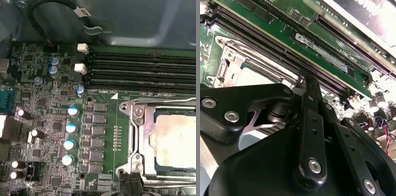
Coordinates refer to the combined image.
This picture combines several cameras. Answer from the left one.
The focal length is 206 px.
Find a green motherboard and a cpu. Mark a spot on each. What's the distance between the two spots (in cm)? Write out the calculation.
Green motherboard: at (106, 105), depth ~ 18.6 cm
Cpu: at (179, 140), depth ~ 17.0 cm
Difference in the image plane ~ 6.8 cm
Depth difference = 18.6 - 17.0 = 1.6 cm
Distance = sqrt(difference in the image plane**2 + depth difference**2) = sqrt(6.8**2 + 1.6**2) = 7.0 cm
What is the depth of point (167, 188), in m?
0.165
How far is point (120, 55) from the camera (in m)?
0.197
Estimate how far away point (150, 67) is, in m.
0.192
